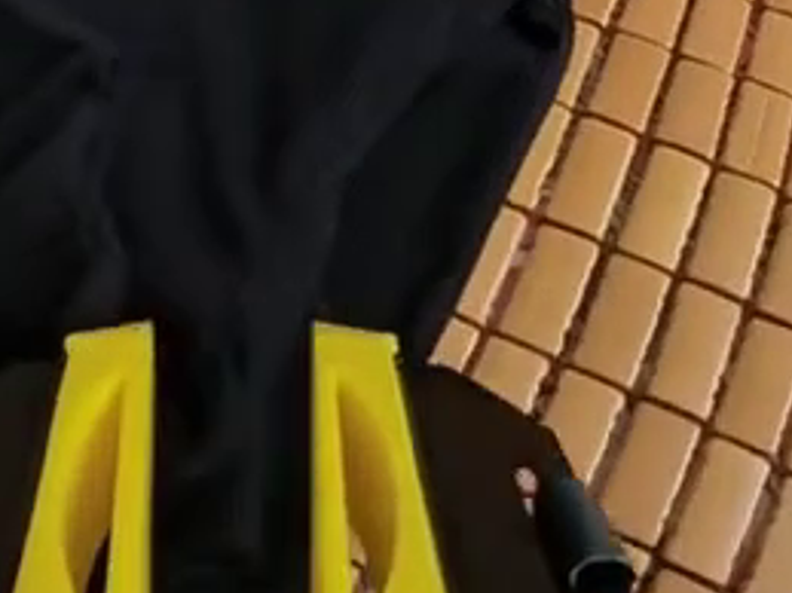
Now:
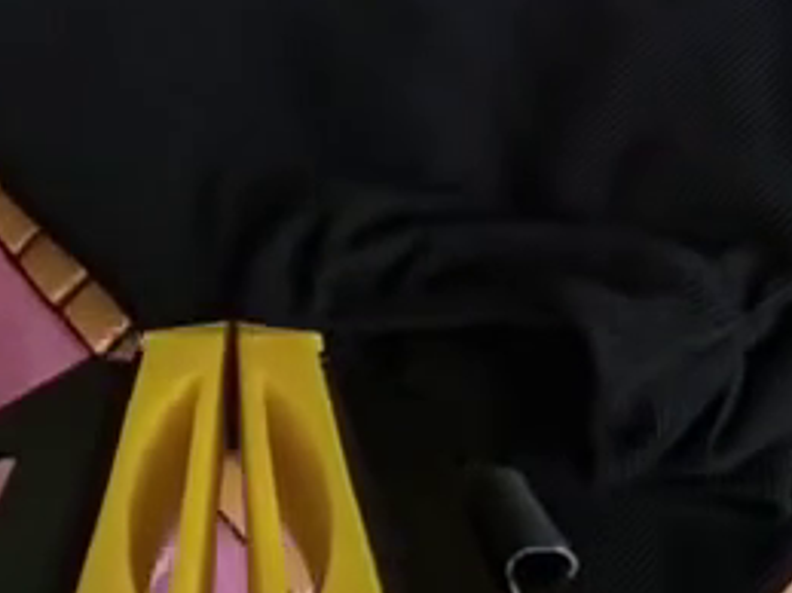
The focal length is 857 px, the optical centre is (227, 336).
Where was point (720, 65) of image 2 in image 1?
[138, 182]
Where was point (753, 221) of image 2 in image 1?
[180, 312]
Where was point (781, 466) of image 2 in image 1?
[249, 519]
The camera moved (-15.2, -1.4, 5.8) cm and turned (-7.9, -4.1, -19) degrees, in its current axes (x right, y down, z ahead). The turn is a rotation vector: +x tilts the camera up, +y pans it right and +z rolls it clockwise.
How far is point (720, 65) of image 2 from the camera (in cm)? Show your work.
Match in image 1: (138, 182)
Lens distortion: too large to triangulate
Estimated depth ≈ 25.7 cm
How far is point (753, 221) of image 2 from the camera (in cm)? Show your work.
Match in image 1: (180, 312)
Lens distortion: too large to triangulate
Estimated depth ≈ 24.1 cm
